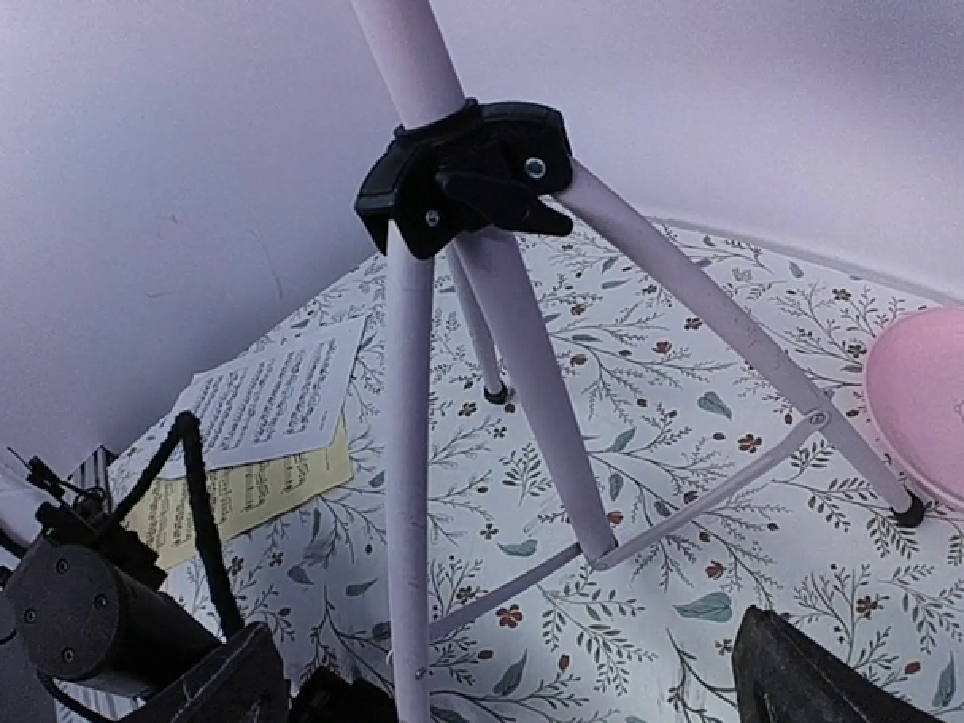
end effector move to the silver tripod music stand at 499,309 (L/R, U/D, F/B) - Left 0.1 inches, up 1.4 inches and forward 4.0 inches.
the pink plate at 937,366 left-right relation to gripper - Right.
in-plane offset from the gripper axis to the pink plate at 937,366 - Right 13.1 inches and down 1.7 inches.
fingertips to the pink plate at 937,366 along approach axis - 9.2 inches.
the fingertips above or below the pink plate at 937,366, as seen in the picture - Below.
